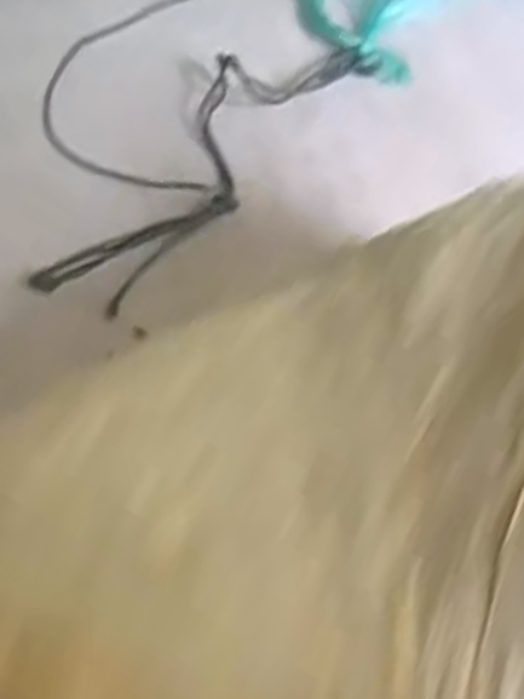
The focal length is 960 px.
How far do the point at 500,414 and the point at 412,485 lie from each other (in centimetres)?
4.3

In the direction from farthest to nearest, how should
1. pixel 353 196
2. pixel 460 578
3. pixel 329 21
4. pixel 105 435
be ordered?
pixel 329 21 → pixel 353 196 → pixel 105 435 → pixel 460 578

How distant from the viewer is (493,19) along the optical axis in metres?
0.749

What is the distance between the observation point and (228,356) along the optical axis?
16.94 inches

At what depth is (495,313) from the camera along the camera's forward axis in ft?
1.307

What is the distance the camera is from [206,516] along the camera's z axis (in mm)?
386

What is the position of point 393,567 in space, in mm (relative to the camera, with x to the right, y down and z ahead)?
(50, 82, 359)

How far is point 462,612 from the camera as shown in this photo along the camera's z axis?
0.341m

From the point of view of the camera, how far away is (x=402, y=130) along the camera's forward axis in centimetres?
68.1

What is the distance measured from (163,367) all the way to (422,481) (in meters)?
0.127

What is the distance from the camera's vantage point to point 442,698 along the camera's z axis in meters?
0.325

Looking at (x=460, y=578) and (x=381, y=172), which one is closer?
(x=460, y=578)

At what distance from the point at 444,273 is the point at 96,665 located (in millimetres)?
217

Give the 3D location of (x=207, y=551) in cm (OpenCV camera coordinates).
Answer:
(-2.2, 8.0, 37.4)

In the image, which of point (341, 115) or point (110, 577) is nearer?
point (110, 577)

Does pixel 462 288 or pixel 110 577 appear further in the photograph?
pixel 462 288

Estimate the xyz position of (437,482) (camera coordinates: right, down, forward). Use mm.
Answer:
(67, 52, 372)

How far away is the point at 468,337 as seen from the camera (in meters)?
0.399

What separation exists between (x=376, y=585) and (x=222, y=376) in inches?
4.73

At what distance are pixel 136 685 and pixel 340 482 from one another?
4.53 inches

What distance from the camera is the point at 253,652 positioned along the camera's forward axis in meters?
0.340

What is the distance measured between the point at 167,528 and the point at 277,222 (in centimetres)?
29.3

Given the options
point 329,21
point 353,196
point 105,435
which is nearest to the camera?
point 105,435
